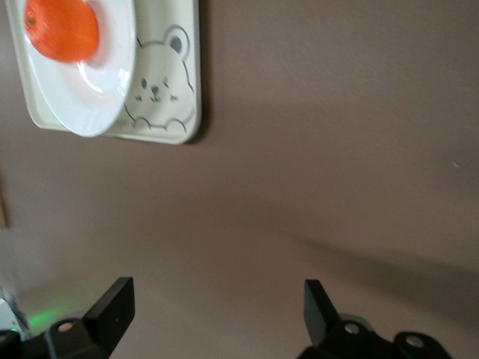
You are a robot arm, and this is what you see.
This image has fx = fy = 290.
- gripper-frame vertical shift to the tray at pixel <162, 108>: Up 119 mm
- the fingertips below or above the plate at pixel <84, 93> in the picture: Below
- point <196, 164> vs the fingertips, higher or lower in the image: Higher
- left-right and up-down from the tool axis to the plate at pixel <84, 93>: Left 201 mm, then up 152 mm
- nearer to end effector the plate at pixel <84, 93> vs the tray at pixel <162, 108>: The tray
